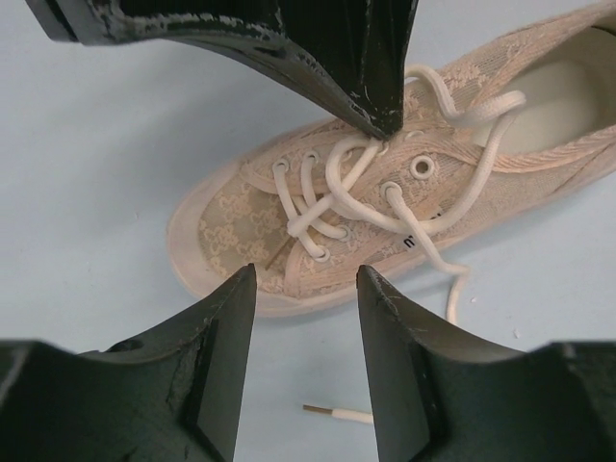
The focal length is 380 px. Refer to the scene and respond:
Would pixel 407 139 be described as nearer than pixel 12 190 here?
Yes

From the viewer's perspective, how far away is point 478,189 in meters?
0.14

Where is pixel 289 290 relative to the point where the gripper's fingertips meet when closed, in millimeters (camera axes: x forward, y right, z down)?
(38, -9, 10)

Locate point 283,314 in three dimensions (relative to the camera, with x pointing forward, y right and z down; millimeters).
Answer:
(199, -15, 43)

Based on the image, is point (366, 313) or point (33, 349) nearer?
point (33, 349)

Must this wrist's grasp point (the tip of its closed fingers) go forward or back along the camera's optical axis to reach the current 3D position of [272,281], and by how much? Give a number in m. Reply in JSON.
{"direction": "forward", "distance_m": 0.039}

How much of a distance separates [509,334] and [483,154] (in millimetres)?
122

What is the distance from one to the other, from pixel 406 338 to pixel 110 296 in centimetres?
25.1

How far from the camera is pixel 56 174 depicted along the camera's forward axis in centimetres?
27.5

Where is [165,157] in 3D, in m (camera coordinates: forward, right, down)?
(0.253, -0.099, -0.052)

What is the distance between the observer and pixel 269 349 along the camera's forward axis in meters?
0.24

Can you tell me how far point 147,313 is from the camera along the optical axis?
10.38 inches

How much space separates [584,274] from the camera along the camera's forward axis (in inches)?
7.82

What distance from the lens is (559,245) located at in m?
0.20

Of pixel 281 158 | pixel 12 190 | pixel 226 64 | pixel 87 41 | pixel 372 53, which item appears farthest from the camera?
pixel 12 190

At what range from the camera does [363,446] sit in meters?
0.23

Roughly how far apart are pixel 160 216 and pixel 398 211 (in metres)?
0.17

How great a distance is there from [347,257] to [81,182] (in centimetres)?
21.2

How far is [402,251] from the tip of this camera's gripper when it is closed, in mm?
48

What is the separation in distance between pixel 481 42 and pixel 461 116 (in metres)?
0.10

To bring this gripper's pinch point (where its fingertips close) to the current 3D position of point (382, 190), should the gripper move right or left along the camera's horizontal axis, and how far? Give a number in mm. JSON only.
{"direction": "right", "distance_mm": 31}

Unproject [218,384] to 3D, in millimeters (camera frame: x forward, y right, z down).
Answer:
(93, -23, 38)

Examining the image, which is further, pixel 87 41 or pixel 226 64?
pixel 226 64

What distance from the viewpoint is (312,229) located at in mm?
176

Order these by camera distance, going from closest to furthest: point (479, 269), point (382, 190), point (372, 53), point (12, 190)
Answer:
point (372, 53)
point (382, 190)
point (479, 269)
point (12, 190)

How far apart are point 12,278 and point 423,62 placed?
0.33 metres

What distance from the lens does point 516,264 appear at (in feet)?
0.68
